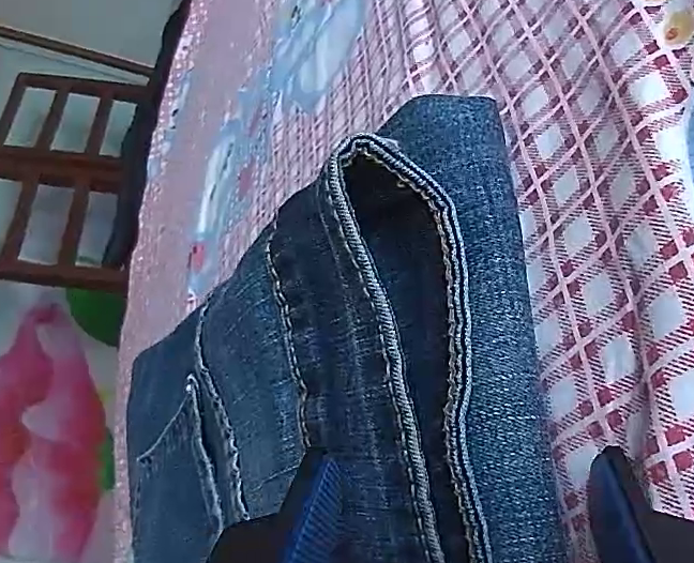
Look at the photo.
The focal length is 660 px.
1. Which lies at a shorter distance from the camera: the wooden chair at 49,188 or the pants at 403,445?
The pants
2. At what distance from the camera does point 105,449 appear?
About 152.1 centimeters
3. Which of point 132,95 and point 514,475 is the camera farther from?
Point 132,95
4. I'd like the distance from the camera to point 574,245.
About 13.8 centimeters
